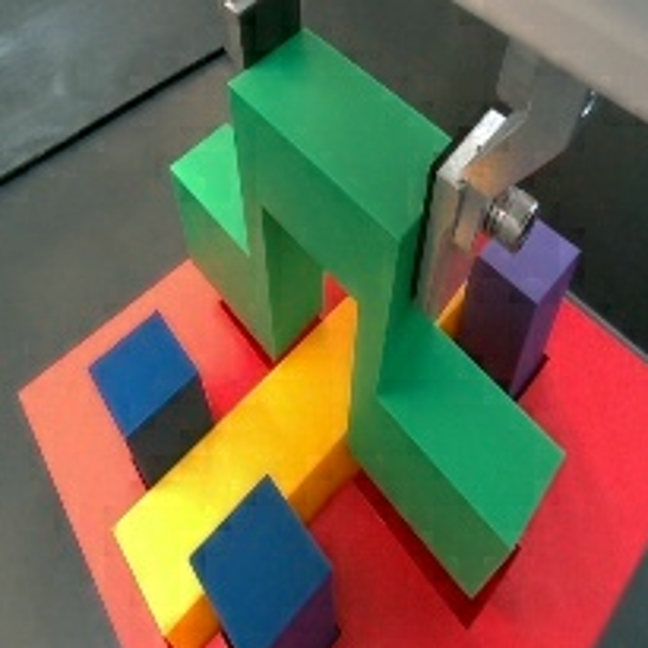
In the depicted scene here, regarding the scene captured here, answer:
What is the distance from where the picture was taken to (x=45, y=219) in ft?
1.249

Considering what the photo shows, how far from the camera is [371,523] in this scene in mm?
203

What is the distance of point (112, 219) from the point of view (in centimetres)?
37.7

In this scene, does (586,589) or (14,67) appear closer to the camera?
(586,589)

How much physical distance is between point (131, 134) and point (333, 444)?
33.6cm

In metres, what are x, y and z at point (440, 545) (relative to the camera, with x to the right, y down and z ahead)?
(0.041, 0.059, 0.176)

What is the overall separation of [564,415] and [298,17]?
16.9cm

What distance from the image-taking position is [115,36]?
0.437 meters

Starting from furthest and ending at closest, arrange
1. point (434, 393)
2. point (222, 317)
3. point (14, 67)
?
point (14, 67) > point (222, 317) > point (434, 393)

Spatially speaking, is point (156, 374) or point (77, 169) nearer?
point (156, 374)

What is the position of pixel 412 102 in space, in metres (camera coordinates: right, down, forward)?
(0.069, -0.129, 0.378)

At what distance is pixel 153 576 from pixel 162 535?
1.1 centimetres

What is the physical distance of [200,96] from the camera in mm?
450

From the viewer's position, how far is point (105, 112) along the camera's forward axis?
43.2 centimetres

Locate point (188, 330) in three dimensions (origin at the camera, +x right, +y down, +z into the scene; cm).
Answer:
(-7.0, 0.2, 25.5)

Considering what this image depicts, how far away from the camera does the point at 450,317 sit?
216 mm

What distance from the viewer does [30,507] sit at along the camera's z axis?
0.885 feet

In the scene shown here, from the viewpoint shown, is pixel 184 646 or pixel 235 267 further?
pixel 235 267

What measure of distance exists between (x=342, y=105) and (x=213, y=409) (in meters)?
0.133

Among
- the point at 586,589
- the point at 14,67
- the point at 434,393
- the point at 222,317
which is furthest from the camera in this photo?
the point at 14,67

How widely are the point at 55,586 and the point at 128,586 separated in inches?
3.27

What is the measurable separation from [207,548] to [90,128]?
38.5cm

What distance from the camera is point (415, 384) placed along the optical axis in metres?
0.166
